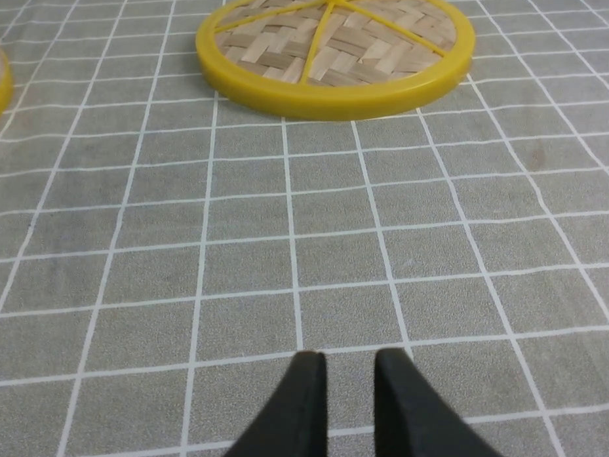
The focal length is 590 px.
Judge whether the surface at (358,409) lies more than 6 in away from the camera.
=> Yes
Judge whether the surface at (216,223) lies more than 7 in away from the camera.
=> Yes
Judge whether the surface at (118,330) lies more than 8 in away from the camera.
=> Yes
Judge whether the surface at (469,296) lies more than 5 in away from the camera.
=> Yes
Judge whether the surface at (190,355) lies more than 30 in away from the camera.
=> No
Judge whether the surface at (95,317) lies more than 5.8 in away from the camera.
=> Yes
